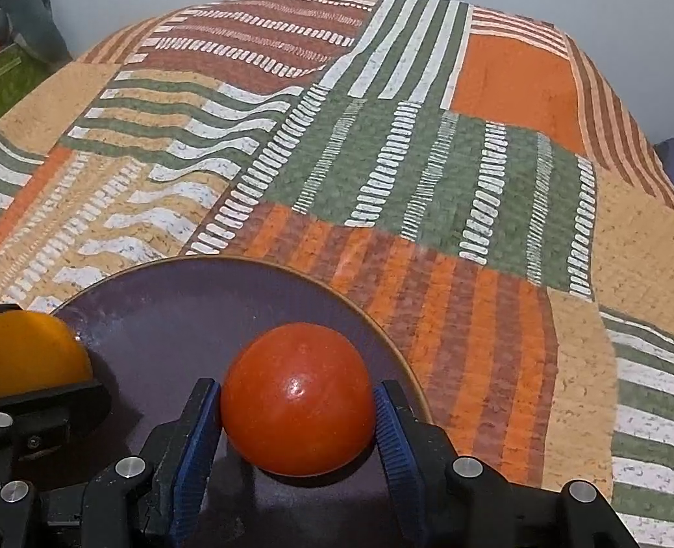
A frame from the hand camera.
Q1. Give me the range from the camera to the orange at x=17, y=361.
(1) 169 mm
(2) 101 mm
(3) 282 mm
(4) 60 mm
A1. (2)

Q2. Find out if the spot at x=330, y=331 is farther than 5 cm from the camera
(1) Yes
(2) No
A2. (1)

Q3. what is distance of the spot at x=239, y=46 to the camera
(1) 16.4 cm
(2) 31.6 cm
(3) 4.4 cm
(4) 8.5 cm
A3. (2)

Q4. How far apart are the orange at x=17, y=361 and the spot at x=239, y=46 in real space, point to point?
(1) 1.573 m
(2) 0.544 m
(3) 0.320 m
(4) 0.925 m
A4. (3)

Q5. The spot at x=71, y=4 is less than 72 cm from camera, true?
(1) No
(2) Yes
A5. (1)

